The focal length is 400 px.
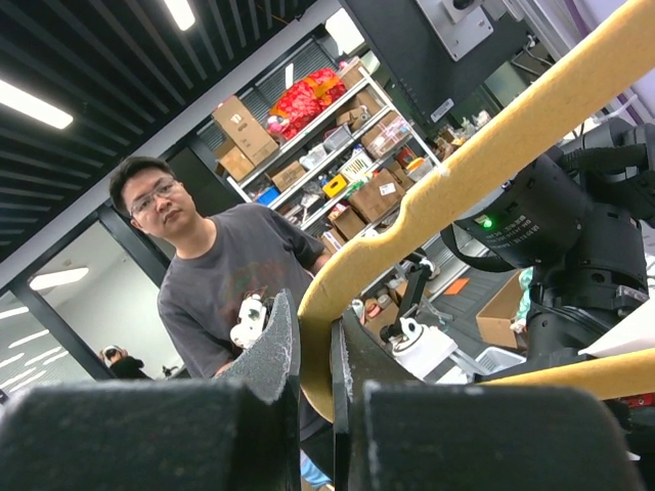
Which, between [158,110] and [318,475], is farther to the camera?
[158,110]

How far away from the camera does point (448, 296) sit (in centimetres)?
340.0

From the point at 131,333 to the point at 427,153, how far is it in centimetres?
330.0

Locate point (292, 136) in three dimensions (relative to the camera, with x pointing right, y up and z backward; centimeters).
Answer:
(-28.2, 92.6, -337.3)

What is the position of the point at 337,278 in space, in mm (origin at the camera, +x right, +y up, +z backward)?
(3, -9, -114)

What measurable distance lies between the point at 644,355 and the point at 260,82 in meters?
4.077

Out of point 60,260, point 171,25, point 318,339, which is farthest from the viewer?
point 60,260

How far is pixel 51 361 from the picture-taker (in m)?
3.798

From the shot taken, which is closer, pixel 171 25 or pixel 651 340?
pixel 651 340

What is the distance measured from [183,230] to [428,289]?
9.786 feet

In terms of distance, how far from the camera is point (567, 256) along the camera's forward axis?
0.218 m

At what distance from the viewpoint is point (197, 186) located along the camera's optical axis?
377.1 cm

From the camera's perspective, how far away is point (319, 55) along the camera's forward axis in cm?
383.1

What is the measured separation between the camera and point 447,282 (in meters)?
3.649

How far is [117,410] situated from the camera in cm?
3.3

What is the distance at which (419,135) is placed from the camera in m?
3.570

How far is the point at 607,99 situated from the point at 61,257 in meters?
4.568

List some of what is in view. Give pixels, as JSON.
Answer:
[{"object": "hanger", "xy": [491, 153]}]
